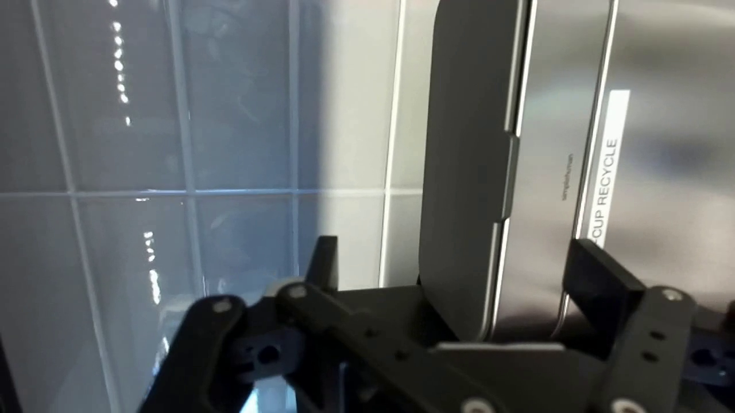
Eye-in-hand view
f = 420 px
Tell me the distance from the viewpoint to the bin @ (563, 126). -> 0.23 m
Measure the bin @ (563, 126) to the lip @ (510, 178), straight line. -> 0.04 m
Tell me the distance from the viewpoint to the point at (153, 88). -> 0.39 m
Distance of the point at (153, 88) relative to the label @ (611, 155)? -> 0.38 m
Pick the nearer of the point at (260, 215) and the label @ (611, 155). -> the label @ (611, 155)
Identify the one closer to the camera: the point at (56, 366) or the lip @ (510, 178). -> the lip @ (510, 178)
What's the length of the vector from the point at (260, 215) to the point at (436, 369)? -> 0.40 m
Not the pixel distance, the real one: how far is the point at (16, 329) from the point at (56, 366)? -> 0.06 m
